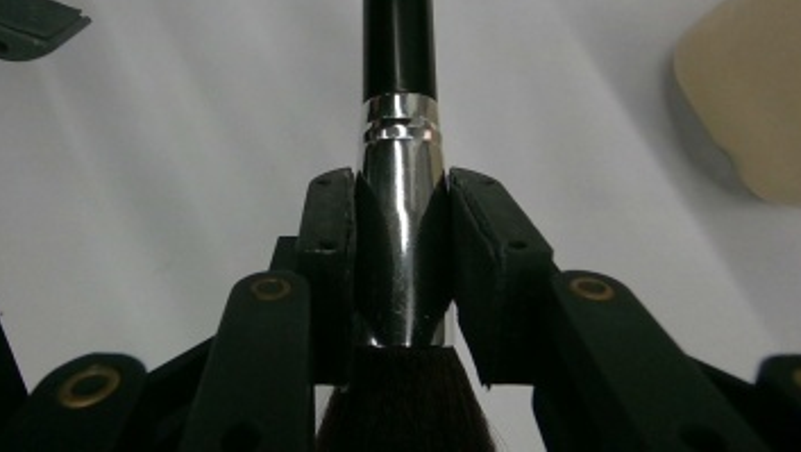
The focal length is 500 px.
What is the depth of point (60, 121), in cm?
21.3
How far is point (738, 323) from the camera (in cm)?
19.0
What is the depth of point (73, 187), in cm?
20.8
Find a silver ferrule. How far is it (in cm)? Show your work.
Pixel: (402, 278)
Edge pixels: (402, 94), (402, 344)
Apparent span = 344 - 94 = 250 px
Actual span ≈ 4.1 cm
Distance from the camera = focal length × actual span / apparent span = 500 × 4.1 / 250 = 8.2 cm
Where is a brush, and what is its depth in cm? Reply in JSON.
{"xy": [402, 409], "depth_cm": 6.9}
